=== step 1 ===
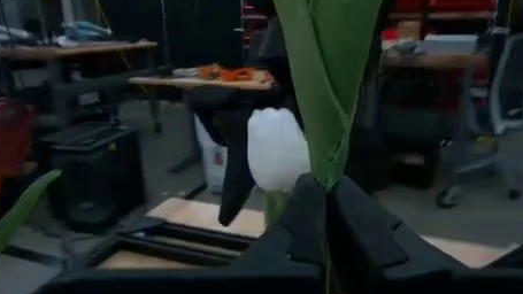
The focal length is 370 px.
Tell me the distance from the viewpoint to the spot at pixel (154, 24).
4.67 metres
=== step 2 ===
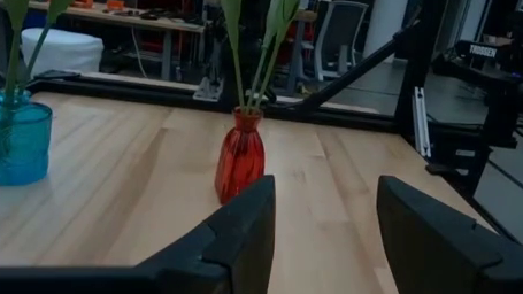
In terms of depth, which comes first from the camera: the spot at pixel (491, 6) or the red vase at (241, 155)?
the red vase at (241, 155)
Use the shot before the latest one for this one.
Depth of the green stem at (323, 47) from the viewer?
0.10 metres
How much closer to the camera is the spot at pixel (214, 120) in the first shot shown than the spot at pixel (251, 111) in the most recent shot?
0.14 metres
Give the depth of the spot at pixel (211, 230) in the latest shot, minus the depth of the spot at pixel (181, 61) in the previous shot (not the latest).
-4.37 metres
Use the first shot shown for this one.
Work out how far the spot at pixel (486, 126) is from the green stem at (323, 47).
2.91 metres
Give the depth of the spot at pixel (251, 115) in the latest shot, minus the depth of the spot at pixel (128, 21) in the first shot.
-4.35 metres
